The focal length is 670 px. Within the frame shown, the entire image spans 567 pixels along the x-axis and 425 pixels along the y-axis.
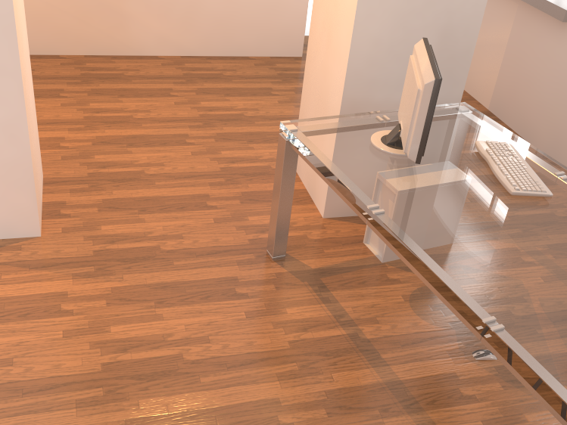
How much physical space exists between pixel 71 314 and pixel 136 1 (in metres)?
3.36

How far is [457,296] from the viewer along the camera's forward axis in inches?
84.2

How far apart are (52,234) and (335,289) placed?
4.85 ft

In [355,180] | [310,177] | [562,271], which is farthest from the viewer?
[310,177]

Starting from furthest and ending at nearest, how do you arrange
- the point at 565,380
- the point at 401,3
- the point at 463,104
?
the point at 463,104 → the point at 401,3 → the point at 565,380

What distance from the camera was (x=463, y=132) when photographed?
127 inches

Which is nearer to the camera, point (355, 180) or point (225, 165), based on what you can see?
point (355, 180)

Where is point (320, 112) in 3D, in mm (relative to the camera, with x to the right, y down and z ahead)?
(210, -565, 3803)

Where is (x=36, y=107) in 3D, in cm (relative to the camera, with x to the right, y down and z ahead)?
(-172, -74, 472)

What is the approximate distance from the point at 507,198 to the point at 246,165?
6.46 feet

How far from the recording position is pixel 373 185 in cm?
270

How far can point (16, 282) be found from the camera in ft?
10.2

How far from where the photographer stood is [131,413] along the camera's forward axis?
254 centimetres

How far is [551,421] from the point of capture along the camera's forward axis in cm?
272

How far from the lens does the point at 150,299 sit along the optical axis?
3115 millimetres

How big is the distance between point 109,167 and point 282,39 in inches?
100.0

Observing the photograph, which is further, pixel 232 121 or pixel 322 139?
pixel 232 121

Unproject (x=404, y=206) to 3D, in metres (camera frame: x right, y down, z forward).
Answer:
(0.47, -0.02, 2.58)

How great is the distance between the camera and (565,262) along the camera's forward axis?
7.75 ft

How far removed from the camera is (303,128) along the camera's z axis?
3086 millimetres

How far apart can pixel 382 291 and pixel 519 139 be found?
0.99 m

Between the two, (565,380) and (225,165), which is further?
(225,165)

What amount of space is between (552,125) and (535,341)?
3.20 metres
